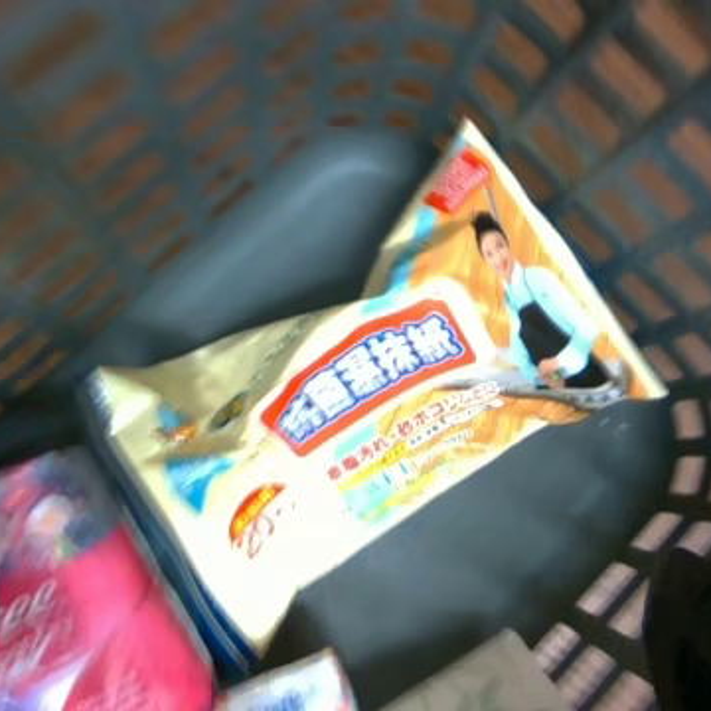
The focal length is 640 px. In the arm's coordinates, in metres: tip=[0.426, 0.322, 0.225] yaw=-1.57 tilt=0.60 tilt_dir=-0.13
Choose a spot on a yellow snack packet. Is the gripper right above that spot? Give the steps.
Yellow snack packet: at (405, 403)
Where the gripper would land: (269, 499)
Error right in the picture ≈ 0.052 m
Error up in the picture ≈ 0.038 m
Picture right, in the arm's axes = (cos(yaw), sin(yaw)) = (cos(-1.57), sin(-1.57)) = (0.001, -1.000)
Picture up, in the arm's axes = (-sin(yaw), cos(yaw)) = (1.000, 0.001)
Move = error right × picture right + error up × picture up = 0.052 × (0.001, -1.000) + 0.038 × (1.000, 0.001) = (0.038, -0.052) m
New position = tip + move = (0.426, 0.322) + (0.038, -0.052) = (0.464, 0.270) m
Distance to move = √(0.038² + (-0.052)²) = 0.064 m
Lined up (within 0.02 m)? 0.064 ≥ 0.02, so no
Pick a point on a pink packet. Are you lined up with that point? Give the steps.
Pink packet: at (50, 591)
Where the gripper would land: (269, 499)
Error right in the picture ≈ -0.078 m
Error up in the picture ≈ -0.032 m
Picture right, in the arm's axes = (cos(yaw), sin(yaw)) = (cos(-1.57), sin(-1.57)) = (0.001, -1.000)
Picture up, in the arm's axes = (-sin(yaw), cos(yaw)) = (1.000, 0.001)
Move = error right × picture right + error up × picture up = -0.078 × (0.001, -1.000) + (-0.032) × (1.000, 0.001) = (-0.032, 0.078) m
New position = tip + move = (0.426, 0.322) + (-0.032, 0.078) = (0.394, 0.400) m
Distance to move = √((-0.032)² + 0.078²) = 0.084 m
Lined up (within 0.02 m)? 0.084 ≥ 0.02, so no
